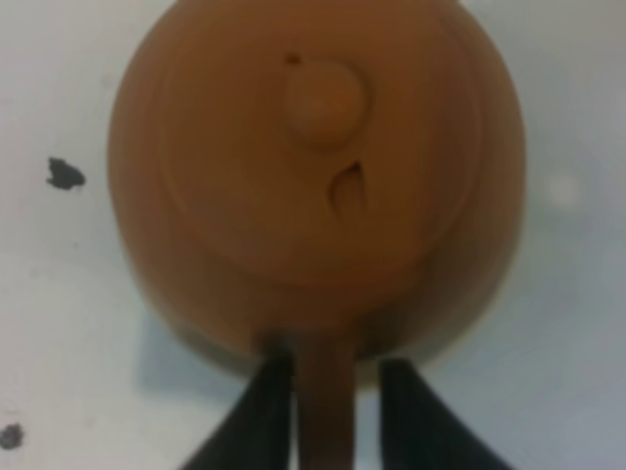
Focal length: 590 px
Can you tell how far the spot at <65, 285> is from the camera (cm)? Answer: I'd estimate 16.8 cm.
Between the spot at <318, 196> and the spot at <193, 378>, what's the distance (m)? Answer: Estimated: 0.076 m.
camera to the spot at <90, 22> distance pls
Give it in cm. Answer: 17.3 cm or so.
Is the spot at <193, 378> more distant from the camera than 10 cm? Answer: yes
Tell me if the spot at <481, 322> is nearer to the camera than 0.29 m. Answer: yes
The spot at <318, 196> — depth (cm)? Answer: Roughly 11.7 cm.
